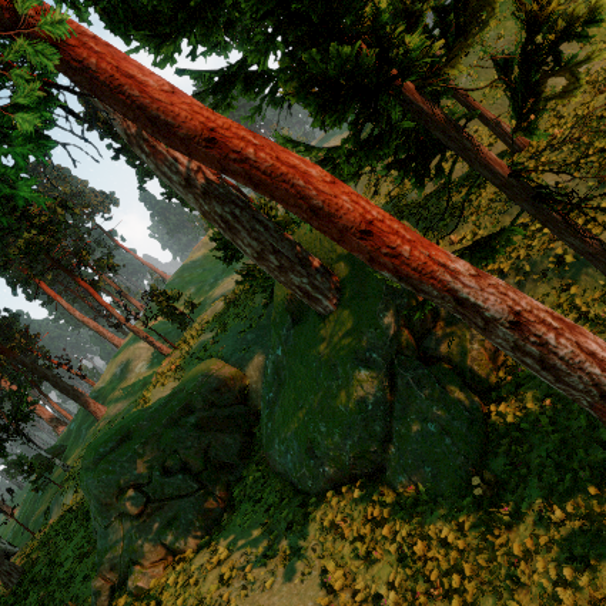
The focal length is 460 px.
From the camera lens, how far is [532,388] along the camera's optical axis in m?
12.6

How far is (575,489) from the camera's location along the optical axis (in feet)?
33.4

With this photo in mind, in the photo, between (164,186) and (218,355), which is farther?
(164,186)

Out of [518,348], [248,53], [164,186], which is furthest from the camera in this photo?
[164,186]

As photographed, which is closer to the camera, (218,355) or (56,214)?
(218,355)

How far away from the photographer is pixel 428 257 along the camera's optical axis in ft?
15.2

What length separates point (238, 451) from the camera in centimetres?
1870

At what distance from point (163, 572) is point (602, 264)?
16.1 m

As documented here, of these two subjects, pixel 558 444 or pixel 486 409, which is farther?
pixel 486 409

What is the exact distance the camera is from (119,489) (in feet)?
54.7

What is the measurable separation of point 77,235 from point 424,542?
6008 centimetres

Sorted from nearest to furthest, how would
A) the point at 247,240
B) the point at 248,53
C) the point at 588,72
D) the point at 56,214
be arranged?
1. the point at 248,53
2. the point at 247,240
3. the point at 588,72
4. the point at 56,214

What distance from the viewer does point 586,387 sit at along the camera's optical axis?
4921 millimetres

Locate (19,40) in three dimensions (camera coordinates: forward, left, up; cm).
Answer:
(235, 156, 145)

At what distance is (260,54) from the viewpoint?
7.89 m

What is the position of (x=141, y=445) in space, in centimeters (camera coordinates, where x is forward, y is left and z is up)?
(1754, 624, -541)

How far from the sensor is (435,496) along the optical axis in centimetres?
1238

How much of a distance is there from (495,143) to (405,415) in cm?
1688

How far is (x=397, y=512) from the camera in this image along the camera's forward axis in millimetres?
12900

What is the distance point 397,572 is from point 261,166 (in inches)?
435

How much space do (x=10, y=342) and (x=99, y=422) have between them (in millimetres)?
27220

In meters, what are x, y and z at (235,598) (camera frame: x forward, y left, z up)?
(13.28, 1.94, -8.27)

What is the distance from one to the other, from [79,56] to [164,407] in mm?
17078
